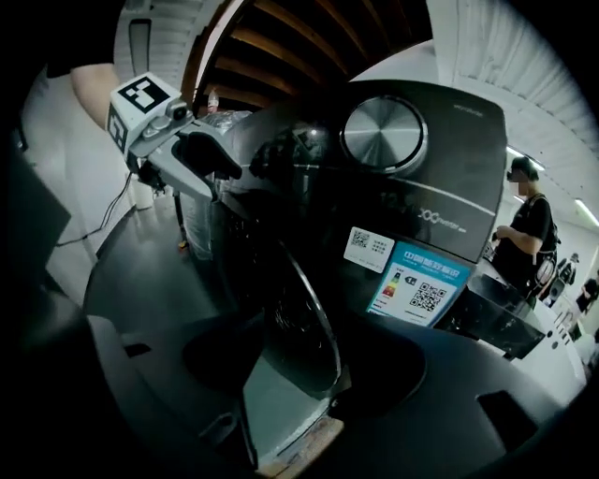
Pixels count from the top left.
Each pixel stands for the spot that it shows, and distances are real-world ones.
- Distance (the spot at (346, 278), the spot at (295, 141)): 16.6 cm
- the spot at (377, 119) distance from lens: 8.3 cm
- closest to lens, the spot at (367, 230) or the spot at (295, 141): the spot at (367, 230)
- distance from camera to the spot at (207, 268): 88.9 cm
